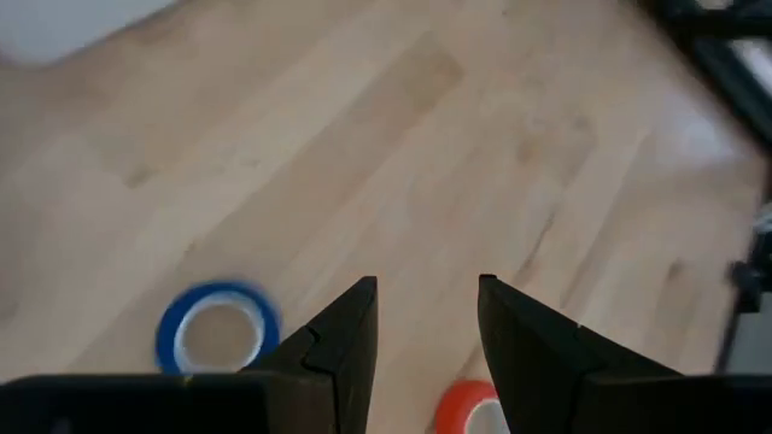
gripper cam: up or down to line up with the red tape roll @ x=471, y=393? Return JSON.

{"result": "down"}

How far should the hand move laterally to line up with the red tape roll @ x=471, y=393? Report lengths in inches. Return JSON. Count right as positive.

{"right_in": 1.7}

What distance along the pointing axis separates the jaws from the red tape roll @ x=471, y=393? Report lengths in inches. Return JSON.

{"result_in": 4.0}

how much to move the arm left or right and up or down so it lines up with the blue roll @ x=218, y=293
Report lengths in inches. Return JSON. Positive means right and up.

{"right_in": -3.9, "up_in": -2.0}

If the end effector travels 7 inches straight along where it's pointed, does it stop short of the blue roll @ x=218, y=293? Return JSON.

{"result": false}

